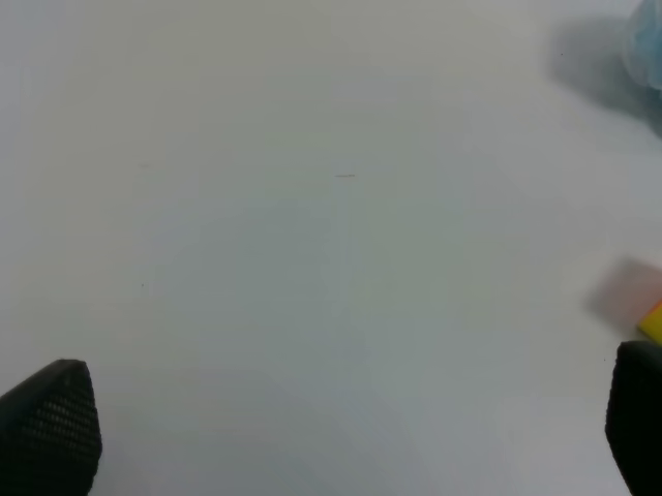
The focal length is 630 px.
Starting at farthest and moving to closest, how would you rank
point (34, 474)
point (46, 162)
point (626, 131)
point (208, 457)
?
point (626, 131), point (46, 162), point (208, 457), point (34, 474)

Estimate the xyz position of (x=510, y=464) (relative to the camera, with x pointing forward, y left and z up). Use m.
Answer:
(0.351, -0.097, -0.119)

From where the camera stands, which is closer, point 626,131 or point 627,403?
point 627,403

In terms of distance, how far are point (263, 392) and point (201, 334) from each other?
0.053 meters

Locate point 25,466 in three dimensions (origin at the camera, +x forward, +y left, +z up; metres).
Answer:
(0.095, 0.046, -0.032)

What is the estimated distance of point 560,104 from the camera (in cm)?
50.0

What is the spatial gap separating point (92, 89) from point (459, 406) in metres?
0.354

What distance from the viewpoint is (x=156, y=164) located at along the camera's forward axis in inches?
17.71

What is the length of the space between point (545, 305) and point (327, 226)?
0.151 metres

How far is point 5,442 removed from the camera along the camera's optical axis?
9.0 cm

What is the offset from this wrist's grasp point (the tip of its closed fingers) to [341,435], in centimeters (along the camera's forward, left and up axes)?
(23.5, -0.1, -7.6)

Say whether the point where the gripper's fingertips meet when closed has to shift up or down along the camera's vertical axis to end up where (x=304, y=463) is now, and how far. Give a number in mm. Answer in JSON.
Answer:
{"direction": "down", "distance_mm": 89}

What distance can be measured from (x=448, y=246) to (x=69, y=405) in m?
0.341

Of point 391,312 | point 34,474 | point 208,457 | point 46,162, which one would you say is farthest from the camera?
point 46,162

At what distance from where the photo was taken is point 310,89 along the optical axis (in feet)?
1.630

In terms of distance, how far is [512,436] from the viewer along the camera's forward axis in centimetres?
35.9

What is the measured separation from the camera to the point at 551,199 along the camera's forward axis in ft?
1.477

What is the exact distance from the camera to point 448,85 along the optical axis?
1.661ft

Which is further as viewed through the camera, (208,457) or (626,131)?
(626,131)

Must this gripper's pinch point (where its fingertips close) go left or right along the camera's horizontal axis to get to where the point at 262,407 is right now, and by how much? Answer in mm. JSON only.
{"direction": "left", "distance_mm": 45}

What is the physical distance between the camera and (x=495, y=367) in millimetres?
381

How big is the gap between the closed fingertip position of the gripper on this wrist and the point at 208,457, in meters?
0.251

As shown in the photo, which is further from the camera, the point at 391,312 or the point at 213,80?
the point at 213,80

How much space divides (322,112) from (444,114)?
0.094m

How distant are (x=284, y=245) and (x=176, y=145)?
11.7 cm

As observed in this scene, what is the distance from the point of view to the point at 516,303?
0.405 metres

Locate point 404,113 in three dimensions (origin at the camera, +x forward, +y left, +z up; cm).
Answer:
(48.8, -5.5, 10.6)
